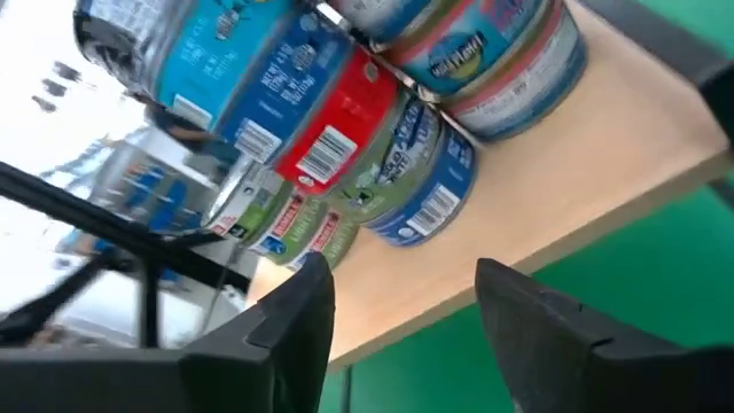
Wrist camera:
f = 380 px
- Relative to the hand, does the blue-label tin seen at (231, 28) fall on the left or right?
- left
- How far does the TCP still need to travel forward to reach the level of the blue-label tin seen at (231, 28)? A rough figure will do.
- ~8 cm
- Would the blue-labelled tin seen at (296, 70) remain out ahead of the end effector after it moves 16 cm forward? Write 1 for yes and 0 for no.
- 0
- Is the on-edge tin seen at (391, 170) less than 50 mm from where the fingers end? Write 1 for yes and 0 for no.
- 0
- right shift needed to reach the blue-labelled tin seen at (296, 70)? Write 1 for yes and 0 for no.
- 0
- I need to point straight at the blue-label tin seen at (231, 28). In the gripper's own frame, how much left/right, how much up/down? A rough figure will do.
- left: 7 cm; up: 7 cm
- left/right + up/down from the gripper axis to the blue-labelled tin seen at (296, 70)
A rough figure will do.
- left: 4 cm; up: 6 cm
